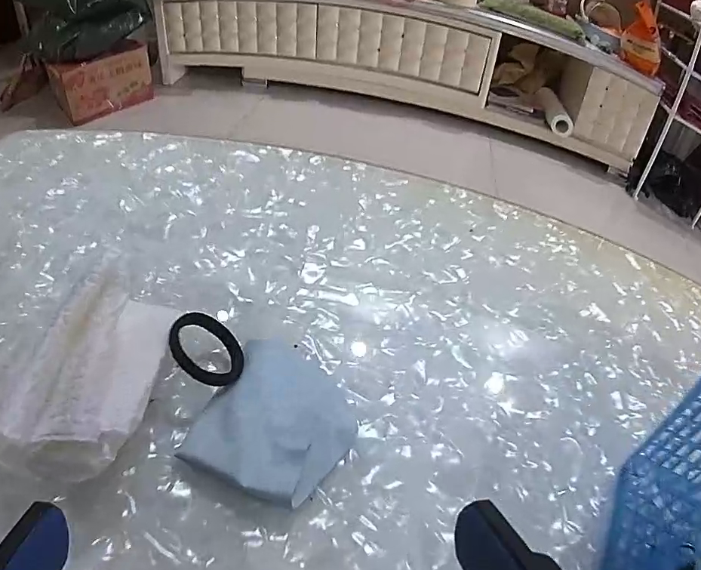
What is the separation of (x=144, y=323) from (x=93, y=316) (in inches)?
1.58

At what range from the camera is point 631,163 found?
136.9 cm

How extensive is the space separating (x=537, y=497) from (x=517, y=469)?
0.021 m

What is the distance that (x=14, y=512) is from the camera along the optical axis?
6.83 inches

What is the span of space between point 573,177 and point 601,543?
4.535 feet

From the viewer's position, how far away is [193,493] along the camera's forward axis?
0.202 m

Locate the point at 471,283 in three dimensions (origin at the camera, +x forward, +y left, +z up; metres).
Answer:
(0.330, -0.088, 0.003)

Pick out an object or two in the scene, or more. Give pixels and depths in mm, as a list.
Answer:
- cardboard box [102, 80]: 1245 mm

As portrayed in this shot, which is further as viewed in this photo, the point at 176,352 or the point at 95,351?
the point at 176,352

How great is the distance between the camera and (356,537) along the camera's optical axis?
0.199m

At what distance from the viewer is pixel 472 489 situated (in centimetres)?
22.4

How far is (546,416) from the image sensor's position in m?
0.262

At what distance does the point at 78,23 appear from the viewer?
3.841 feet

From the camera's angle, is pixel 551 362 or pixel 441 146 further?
pixel 441 146

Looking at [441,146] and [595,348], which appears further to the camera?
[441,146]

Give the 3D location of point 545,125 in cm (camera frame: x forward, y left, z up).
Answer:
(139.1, -66.4, 54.8)

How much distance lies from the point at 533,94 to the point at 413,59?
1.531 feet

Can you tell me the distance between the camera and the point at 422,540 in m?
0.202
